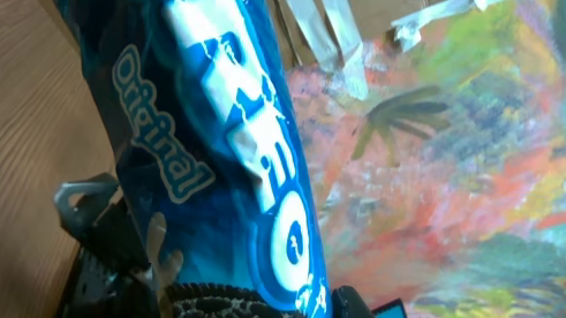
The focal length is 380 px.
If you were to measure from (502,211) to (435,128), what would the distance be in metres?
0.515

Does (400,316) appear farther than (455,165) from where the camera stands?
Yes

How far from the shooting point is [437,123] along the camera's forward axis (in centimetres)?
109.3

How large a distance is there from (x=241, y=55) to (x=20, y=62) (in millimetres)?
706

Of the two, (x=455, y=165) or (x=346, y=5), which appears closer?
(x=346, y=5)

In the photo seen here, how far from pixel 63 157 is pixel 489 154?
116.5 cm

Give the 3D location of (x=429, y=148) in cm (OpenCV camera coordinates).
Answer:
(42.8, -3.1, 114.3)

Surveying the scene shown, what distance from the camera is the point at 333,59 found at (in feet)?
3.006

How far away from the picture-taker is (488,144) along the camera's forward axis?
1172mm

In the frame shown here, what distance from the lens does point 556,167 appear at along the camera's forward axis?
50.23 inches

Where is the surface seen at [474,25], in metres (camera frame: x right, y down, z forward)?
(0.448, -0.313, 0.930)

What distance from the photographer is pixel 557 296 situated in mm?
1829

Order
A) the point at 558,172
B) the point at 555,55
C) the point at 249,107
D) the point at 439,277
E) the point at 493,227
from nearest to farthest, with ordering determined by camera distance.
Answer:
1. the point at 249,107
2. the point at 555,55
3. the point at 558,172
4. the point at 493,227
5. the point at 439,277

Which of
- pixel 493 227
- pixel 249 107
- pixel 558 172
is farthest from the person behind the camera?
pixel 493 227

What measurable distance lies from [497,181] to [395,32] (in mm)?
683

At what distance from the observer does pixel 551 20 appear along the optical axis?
95.7cm

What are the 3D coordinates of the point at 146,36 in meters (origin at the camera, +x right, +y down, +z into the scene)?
(-0.025, -0.023, 0.069)

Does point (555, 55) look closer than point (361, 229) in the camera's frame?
Yes

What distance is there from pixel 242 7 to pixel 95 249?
1.062ft

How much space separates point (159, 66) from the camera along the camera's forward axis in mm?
69

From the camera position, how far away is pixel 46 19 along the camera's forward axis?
2.399 feet

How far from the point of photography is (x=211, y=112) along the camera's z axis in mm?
67

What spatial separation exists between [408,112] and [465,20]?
253 millimetres
